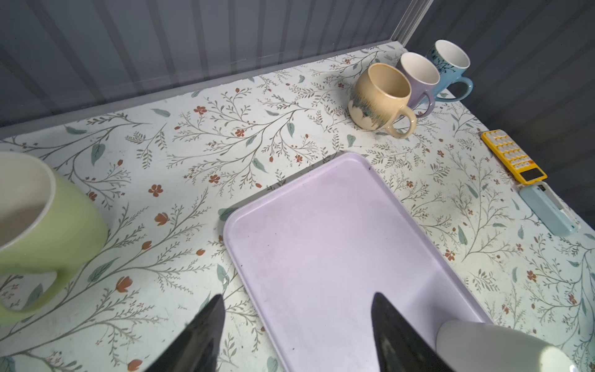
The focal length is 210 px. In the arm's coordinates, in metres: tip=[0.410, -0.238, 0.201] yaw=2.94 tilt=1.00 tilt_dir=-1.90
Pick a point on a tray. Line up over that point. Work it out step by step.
Tray: pixel (327, 242)
Spot straight below the gripper: (266, 312)
Error right in the picture ≈ 0.082 m
Error up in the picture ≈ 0.082 m
Picture right, in the arm's axes = (cos(yaw), sin(yaw)) = (cos(2.94), sin(2.94)) = (-0.980, 0.200)
Picture up, in the arm's axes = (-sin(yaw), cos(yaw)) = (-0.200, -0.980)
Move = error right × picture right + error up × picture up = 0.082 × (-0.980, 0.200) + 0.082 × (-0.200, -0.980) = (-0.097, -0.064) m
Goal = tip + move = (0.410, -0.238) + (-0.097, -0.064) = (0.313, -0.302) m
Length of the move = √((-0.097)² + (-0.064)²) = 0.116 m
Already lined up (within 0.02 m)? 0.116 ≥ 0.02, so no
